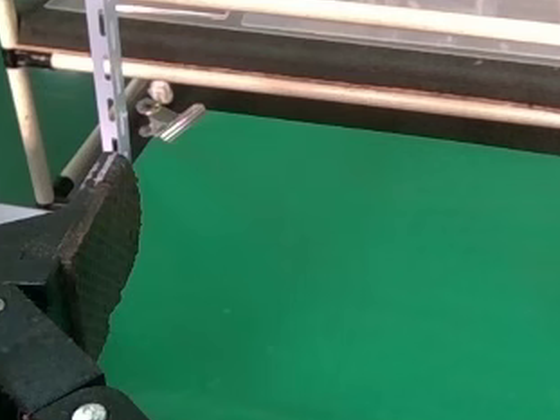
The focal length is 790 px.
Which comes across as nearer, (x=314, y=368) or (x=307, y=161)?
(x=314, y=368)

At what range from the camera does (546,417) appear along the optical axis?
560 mm

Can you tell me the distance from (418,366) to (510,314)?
0.319ft

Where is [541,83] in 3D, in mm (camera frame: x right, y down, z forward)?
(329, -158, 951)

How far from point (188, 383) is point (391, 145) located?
355 millimetres

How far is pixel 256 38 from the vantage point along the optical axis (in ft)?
3.37

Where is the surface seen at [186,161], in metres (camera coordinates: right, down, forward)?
(-0.092, -0.050, 0.803)

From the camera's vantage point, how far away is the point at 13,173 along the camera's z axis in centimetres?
207.9

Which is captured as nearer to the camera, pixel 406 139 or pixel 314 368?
pixel 314 368

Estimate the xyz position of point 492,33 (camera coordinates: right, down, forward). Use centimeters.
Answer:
(25.7, -21.2, 91.1)

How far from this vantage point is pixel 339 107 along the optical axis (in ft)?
3.39

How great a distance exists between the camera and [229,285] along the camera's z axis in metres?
0.67

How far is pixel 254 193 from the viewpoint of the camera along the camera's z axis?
2.497ft

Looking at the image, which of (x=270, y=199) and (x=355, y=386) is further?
(x=270, y=199)

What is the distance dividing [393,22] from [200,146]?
291mm

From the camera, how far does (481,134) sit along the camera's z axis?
1.01 metres

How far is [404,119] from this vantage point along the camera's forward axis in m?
1.02

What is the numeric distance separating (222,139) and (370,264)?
0.23 m

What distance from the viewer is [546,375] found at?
58.7 centimetres

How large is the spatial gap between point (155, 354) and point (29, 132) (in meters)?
0.67

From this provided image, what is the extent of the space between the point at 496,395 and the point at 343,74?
54.0 cm
